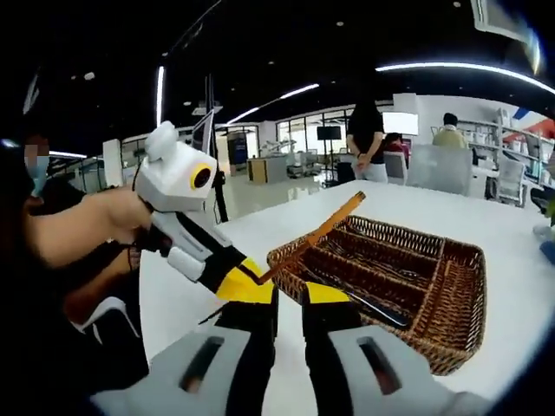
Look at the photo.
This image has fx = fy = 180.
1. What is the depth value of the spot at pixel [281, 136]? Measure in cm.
Roughly 584.6cm from the viewpoint.
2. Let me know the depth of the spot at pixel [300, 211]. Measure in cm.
66.2cm.
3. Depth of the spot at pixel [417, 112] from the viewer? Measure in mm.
Estimated at 3327mm.
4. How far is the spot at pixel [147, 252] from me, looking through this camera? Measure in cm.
41.0cm, roughly.
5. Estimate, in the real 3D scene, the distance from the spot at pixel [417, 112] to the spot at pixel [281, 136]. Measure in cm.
About 427.1cm, straight-line.
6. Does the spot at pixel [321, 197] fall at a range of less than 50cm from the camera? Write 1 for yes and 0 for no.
0
